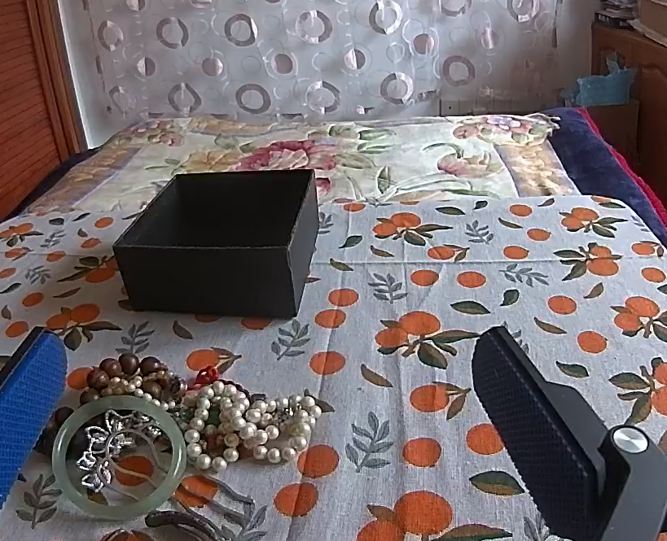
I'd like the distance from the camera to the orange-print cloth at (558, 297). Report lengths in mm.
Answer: 337 millimetres.
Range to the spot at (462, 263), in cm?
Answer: 38.3 centimetres.
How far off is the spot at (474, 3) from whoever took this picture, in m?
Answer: 1.881 metres.
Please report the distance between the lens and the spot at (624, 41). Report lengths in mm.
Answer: 1641 millimetres.
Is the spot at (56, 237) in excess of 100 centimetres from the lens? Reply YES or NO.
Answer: NO.
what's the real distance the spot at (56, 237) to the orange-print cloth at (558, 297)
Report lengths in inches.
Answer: 18.5 inches.
